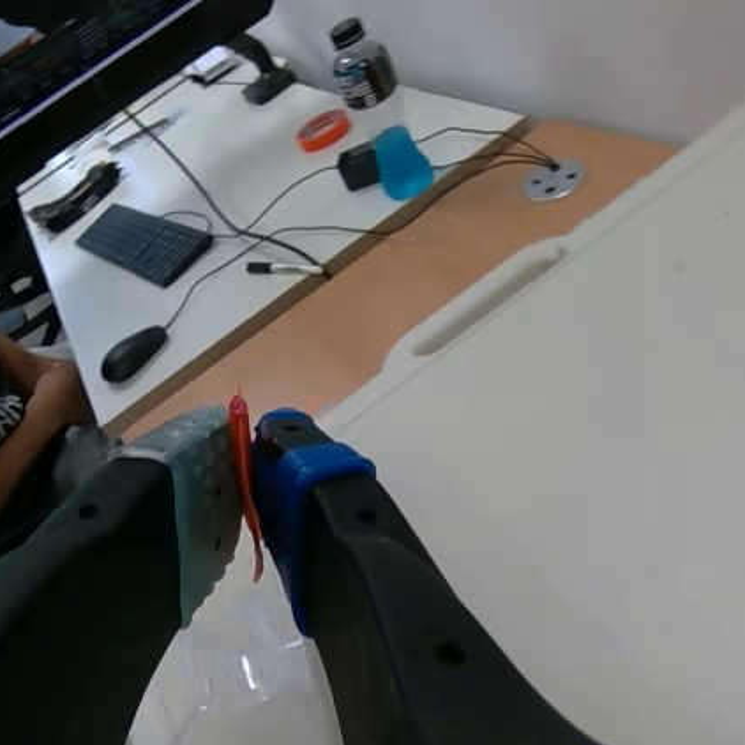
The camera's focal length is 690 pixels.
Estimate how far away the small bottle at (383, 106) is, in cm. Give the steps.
Actual size ≈ 5.8 cm
Opposite edges: (357, 118), (402, 99)
Size in the image = √((402 - 357)² + (118 - 99)²) = 49 px
Distance = focal length × actual size / size in the image = 690 × 5.8 / 49 = 81.7 cm
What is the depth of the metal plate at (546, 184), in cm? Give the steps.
Actual size ≈ 7.0 cm
Opposite edges: (522, 191), (584, 170)
Size in the image = √((584 - 522)² + (191 - 170)²) = 65 px
Distance = focal length × actual size / size in the image = 690 × 7.0 / 65 = 74.3 cm
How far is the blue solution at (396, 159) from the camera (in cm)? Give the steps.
Actual size ≈ 8.5 cm
Opposite edges: (379, 135), (418, 192)
Size in the image = √((418 - 379)² + (192 - 135)²) = 69 px
Distance = focal length × actual size / size in the image = 690 × 8.5 / 69 = 85.0 cm
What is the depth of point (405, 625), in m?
0.070
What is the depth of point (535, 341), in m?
0.347
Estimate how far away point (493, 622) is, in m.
0.267
